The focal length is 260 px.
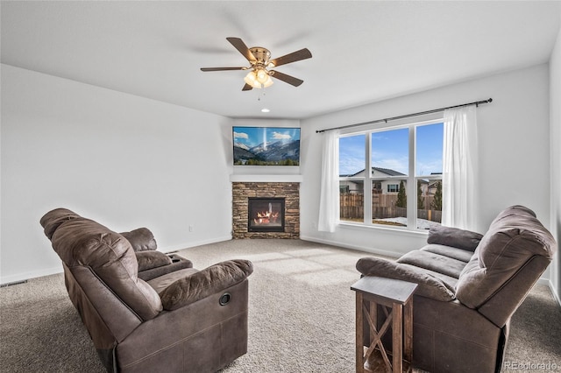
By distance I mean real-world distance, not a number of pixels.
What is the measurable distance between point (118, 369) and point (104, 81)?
12.3 ft

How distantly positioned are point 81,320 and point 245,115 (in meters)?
4.23

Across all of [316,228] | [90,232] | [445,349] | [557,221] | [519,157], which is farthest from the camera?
[316,228]

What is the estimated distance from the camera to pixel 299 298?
2.74m

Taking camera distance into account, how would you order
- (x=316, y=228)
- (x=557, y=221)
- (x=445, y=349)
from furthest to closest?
(x=316, y=228) > (x=557, y=221) > (x=445, y=349)

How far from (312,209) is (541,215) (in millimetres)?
3427

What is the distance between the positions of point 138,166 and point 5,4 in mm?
2510

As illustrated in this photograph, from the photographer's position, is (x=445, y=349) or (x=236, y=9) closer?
(x=445, y=349)

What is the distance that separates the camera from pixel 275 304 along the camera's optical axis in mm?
2605

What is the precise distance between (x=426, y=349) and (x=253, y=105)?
4.23 meters

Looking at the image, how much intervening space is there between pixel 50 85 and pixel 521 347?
5647 millimetres

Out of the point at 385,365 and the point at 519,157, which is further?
the point at 519,157

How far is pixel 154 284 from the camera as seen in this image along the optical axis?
79.0 inches

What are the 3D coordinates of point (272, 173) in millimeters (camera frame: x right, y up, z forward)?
(-183, 279, 5727)

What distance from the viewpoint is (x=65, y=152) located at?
3.61 m

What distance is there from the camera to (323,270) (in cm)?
363

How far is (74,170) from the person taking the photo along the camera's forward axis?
368 centimetres

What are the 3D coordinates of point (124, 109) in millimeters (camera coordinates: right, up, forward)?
(-2474, 1234, 4148)

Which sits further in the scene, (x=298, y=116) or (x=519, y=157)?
(x=298, y=116)

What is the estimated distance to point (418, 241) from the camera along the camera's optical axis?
4090 millimetres

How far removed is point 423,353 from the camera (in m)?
1.63

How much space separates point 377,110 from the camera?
452 centimetres

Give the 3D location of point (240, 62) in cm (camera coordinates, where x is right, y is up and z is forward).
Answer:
(-47, 146, 308)
